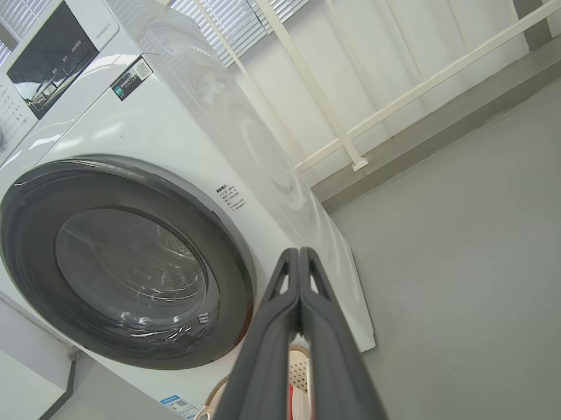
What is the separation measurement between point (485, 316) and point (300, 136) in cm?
95.8

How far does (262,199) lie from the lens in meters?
0.466

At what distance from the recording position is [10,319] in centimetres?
137.2

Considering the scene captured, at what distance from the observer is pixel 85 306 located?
1.934 ft

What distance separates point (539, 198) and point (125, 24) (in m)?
0.882

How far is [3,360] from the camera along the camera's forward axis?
1.280m

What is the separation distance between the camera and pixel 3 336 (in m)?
1.311

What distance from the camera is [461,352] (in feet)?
1.603

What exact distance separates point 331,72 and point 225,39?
17.10 inches

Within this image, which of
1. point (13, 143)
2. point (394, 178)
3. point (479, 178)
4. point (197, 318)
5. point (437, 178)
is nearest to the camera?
point (13, 143)

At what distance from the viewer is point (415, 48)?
1105mm

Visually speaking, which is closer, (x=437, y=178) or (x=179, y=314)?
(x=179, y=314)

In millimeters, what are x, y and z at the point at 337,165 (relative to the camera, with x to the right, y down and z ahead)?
(258, -205, 1311)

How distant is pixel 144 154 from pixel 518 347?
66.4 cm

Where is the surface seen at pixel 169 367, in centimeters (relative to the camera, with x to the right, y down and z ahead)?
(-23.8, 33.8, 61.0)

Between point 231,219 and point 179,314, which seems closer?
point 231,219

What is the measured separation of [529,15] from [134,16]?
1.347 metres

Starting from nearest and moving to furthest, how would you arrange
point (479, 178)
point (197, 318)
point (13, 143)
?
1. point (13, 143)
2. point (197, 318)
3. point (479, 178)

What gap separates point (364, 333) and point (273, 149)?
45.4 cm

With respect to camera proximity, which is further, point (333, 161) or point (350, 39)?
point (333, 161)

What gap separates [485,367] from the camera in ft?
1.462

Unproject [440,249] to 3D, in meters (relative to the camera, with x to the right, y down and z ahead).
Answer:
(0.405, 0.100, 0.716)

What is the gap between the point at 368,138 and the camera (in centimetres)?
130.6
